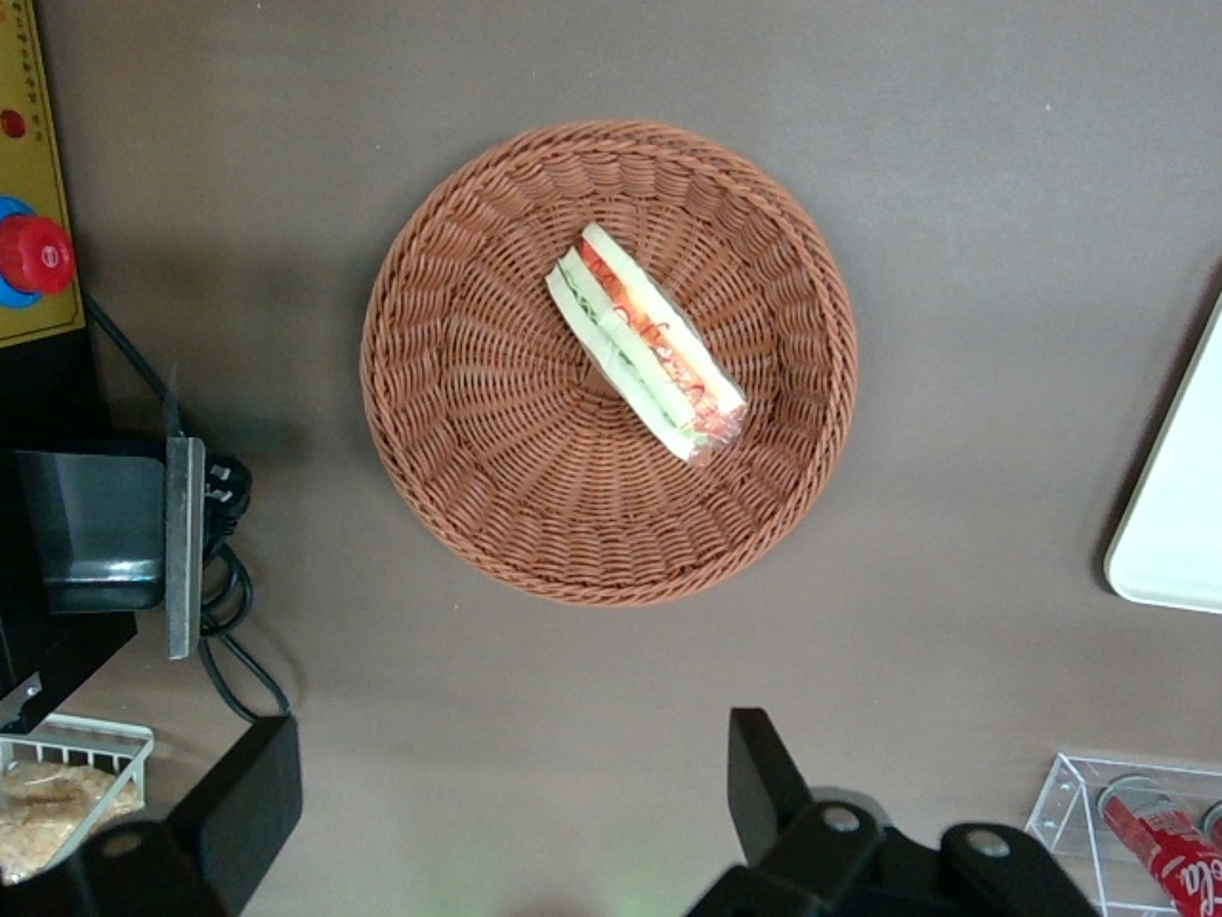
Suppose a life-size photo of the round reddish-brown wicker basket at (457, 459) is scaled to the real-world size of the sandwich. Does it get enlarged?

No.

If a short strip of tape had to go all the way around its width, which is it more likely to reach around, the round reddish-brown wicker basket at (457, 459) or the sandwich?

The sandwich.

